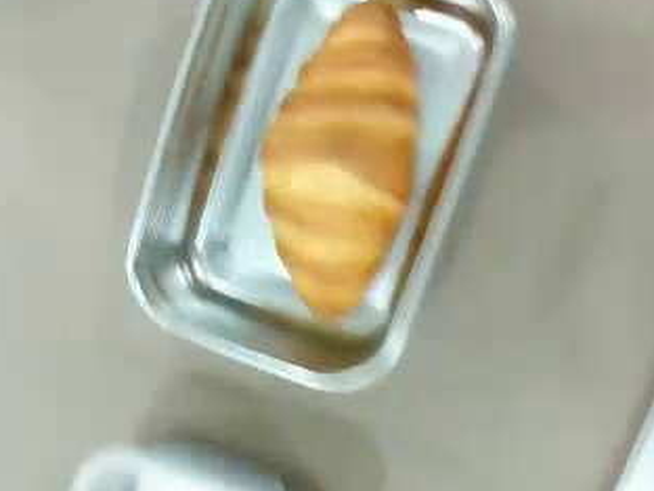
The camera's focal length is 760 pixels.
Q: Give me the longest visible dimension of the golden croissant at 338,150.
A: About 141 millimetres, I think.
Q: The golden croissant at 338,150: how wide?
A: Roughly 65 millimetres.
